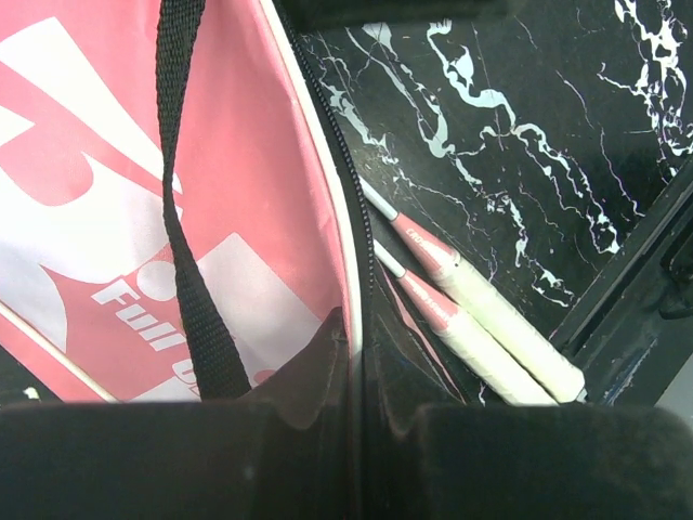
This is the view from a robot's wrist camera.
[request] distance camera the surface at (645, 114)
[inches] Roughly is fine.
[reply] 14 inches
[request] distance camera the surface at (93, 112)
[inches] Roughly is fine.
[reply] 9 inches
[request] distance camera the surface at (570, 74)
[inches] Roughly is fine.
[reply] 13 inches
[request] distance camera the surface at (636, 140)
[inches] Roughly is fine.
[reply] 14 inches
